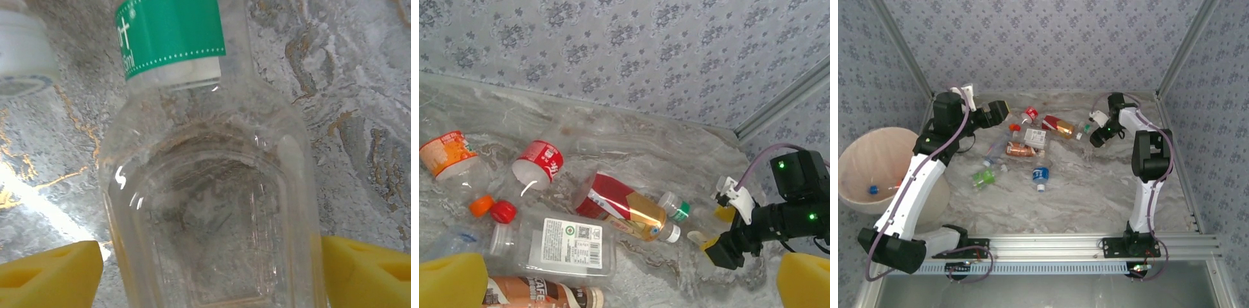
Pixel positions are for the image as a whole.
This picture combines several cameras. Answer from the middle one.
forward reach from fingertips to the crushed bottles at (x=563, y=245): 0.233 m.
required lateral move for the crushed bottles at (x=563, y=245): Left.
